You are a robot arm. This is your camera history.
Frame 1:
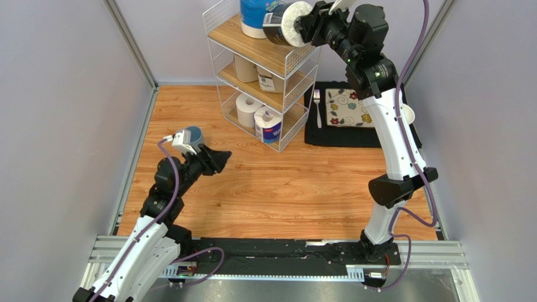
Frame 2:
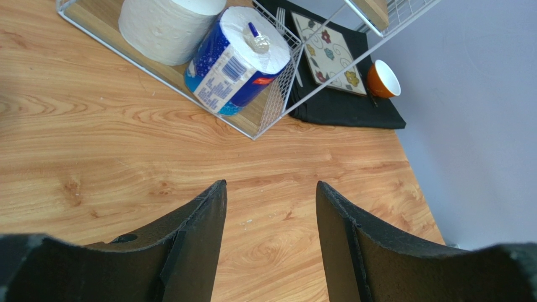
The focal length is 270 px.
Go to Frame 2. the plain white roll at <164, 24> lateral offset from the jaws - Left: 0.131m.
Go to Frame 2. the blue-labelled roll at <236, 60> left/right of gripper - Left.
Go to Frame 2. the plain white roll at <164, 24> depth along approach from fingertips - 0.244m.
